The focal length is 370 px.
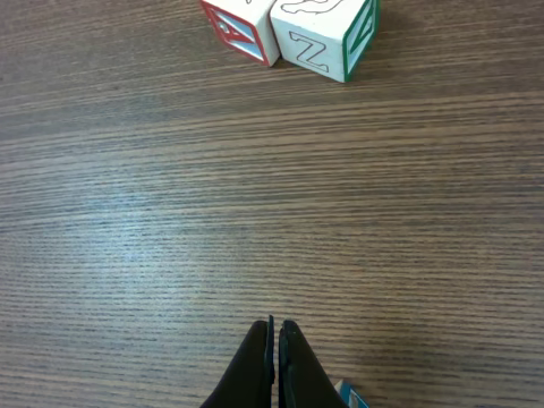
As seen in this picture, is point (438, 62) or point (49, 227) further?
point (49, 227)

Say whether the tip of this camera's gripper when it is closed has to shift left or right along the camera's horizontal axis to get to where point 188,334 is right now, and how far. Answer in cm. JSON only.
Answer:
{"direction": "left", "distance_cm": 3.4}

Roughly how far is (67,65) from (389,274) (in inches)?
7.44

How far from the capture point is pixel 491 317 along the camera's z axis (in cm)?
12.4

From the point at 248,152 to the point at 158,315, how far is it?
77 mm

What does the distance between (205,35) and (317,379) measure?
163 millimetres

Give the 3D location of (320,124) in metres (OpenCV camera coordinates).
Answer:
(0.020, -0.033, 0.153)

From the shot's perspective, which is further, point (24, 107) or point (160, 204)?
point (24, 107)

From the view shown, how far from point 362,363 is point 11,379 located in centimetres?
14.9

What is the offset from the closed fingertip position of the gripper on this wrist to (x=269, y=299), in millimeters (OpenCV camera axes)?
(-2, 2, 47)

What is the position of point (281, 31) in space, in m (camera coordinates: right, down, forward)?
(0.004, -0.066, 0.140)

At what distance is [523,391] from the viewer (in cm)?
11.7

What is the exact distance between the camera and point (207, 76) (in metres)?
0.171

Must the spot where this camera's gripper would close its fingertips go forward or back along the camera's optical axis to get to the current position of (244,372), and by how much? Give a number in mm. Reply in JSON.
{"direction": "back", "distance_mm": 29}

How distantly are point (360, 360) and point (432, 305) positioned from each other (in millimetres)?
32

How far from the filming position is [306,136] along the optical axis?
153 mm

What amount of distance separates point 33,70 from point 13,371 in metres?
0.150

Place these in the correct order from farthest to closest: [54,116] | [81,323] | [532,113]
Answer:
1. [54,116]
2. [81,323]
3. [532,113]

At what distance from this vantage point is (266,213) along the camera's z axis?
0.150 metres

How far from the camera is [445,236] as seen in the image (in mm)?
133

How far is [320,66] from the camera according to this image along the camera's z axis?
150mm

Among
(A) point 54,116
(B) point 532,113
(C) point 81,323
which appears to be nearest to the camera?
(B) point 532,113

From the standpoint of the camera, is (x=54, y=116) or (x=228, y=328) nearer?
(x=228, y=328)

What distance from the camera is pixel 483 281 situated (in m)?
0.127

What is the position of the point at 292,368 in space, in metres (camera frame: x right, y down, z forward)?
(0.004, 0.030, 0.067)

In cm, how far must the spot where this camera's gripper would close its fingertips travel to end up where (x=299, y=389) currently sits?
3.5

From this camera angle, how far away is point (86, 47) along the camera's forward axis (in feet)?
0.629
